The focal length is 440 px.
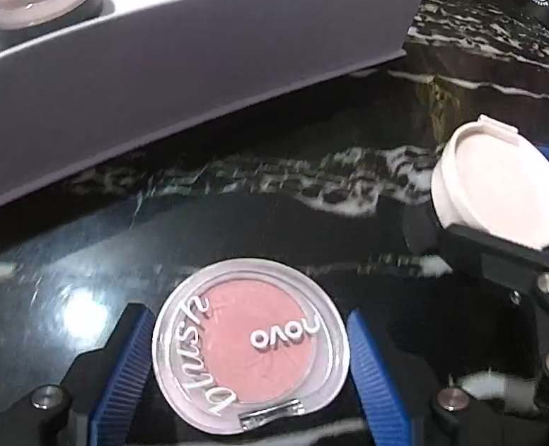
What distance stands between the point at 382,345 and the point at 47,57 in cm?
11.7

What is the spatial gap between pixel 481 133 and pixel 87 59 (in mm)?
147

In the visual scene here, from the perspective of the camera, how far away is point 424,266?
0.495ft

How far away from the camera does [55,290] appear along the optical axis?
12.6cm

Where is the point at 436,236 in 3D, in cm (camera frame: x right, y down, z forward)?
(6.2, 0.6, 15.7)

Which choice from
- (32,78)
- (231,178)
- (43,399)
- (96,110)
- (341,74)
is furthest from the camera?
(341,74)

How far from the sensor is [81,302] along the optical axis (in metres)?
0.126

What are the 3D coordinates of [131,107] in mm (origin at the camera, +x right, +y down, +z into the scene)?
(-49, -39, 140)

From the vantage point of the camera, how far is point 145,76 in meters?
0.132

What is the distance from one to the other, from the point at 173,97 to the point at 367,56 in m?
0.102

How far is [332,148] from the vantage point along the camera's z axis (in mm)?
170

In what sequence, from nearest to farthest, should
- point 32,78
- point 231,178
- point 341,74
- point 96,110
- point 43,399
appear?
point 43,399, point 32,78, point 96,110, point 231,178, point 341,74

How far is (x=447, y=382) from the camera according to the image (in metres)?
0.130

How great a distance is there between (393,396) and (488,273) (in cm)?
6.4

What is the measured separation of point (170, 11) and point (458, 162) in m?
0.111

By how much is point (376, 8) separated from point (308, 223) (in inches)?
3.85

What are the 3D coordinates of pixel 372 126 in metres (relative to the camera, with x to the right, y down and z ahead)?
(0.042, -0.041, 0.180)

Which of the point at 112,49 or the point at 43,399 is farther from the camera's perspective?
the point at 112,49

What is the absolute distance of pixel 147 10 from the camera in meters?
0.111

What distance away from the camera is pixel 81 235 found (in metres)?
0.137

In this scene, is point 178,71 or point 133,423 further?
point 178,71

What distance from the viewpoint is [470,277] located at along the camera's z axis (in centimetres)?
15.1

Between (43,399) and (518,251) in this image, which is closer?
(43,399)
